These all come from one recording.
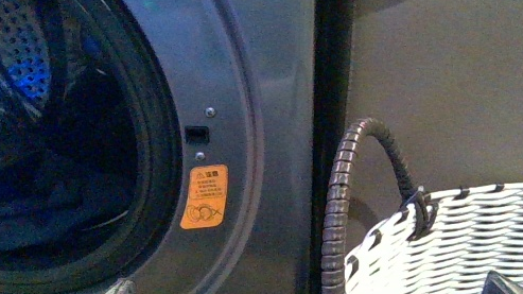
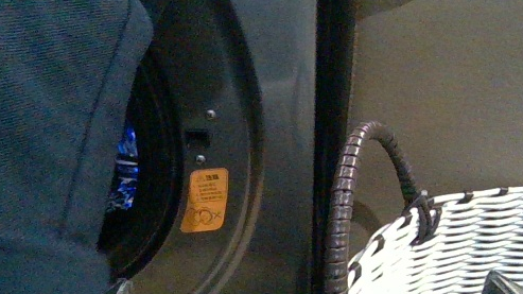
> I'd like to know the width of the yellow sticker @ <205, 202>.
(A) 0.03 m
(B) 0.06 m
(A)
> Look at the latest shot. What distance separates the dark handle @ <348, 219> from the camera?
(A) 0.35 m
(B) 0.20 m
(B)
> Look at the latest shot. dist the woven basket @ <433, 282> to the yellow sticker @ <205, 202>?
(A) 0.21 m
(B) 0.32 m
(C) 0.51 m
(A)
